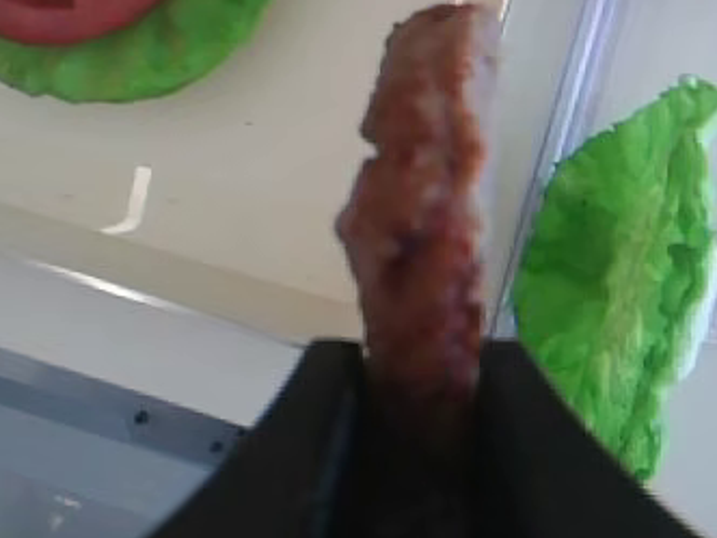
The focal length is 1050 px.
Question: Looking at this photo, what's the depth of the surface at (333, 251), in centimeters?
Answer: 33cm

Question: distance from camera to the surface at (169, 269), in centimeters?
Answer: 34cm

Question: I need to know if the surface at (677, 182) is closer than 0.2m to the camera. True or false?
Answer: false

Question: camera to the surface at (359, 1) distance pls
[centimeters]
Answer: 32cm

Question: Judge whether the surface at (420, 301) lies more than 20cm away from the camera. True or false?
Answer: false

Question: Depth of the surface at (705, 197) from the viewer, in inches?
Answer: 9in

